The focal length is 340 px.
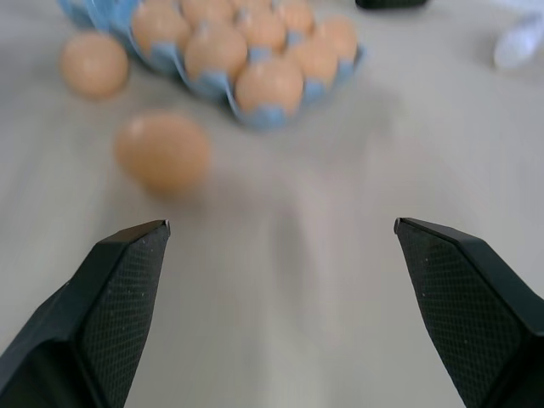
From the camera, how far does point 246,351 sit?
0.145 meters

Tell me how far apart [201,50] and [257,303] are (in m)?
0.183

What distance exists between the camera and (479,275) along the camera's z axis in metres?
0.066

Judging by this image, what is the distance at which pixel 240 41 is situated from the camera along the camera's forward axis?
0.812 feet

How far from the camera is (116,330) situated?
0.216 feet

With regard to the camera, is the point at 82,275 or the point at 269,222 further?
the point at 269,222

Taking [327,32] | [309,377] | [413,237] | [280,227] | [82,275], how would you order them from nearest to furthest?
1. [82,275]
2. [413,237]
3. [309,377]
4. [280,227]
5. [327,32]

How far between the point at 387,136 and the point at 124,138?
0.195m

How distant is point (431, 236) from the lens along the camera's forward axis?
0.085 meters

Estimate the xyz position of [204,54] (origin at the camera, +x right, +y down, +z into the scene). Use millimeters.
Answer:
(-45, -107, 240)

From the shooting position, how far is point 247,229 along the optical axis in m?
0.189

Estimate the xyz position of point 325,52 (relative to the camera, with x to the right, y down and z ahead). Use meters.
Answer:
(0.044, -0.113, 0.249)

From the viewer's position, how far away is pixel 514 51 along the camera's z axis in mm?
363

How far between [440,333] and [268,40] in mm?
252

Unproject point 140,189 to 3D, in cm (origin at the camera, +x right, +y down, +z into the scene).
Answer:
(-7.6, -0.8, 20.1)

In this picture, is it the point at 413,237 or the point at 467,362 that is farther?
the point at 413,237

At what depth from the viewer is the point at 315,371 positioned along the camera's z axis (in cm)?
14.2

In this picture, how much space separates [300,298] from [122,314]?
0.109 m

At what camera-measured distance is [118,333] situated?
67 millimetres

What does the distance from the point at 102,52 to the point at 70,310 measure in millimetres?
229

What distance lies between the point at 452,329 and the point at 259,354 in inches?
3.62

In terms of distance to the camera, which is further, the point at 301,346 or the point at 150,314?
the point at 301,346

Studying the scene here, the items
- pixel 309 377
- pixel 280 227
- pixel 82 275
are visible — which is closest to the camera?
pixel 82 275
